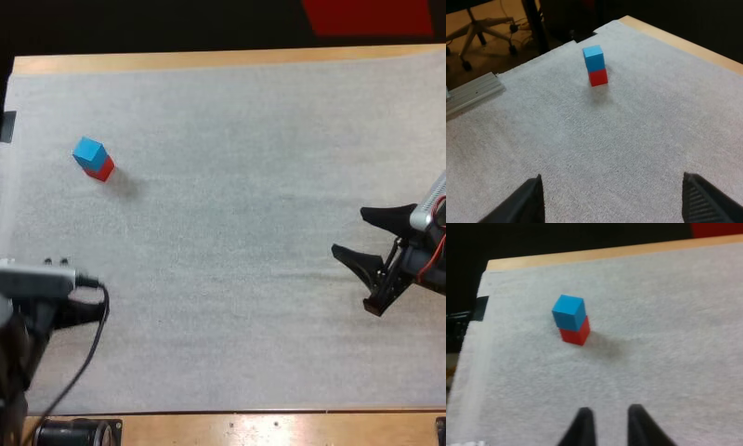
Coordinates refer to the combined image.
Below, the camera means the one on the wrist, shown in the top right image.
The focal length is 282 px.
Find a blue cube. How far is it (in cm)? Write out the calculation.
Pixel: (594, 56)
Edges: (591, 46), (597, 70)
Size in the image = √((597 - 591)² + (70 - 46)²) = 25 px
True size ≈ 5.4 cm
Distance from the camera = focal length × true size / size in the image = 282 × 5.4 / 25 = 60.9 cm
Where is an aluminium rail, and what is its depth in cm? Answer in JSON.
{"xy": [474, 93], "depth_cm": 66.7}
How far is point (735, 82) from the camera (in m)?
0.603
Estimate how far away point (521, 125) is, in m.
0.582
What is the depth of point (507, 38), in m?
2.206
